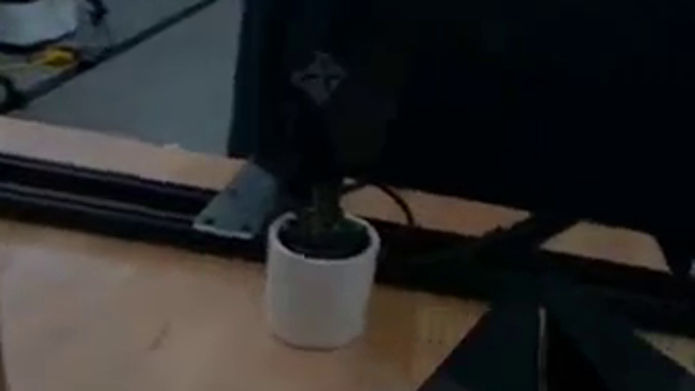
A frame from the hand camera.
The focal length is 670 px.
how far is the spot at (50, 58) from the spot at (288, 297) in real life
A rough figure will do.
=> approximately 265 centimetres
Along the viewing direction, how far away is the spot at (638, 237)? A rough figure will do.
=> approximately 66 centimetres
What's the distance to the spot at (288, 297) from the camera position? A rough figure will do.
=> approximately 47 centimetres
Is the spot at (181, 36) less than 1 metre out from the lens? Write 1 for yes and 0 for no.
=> 0
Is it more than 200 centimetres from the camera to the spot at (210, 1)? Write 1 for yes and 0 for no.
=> 1
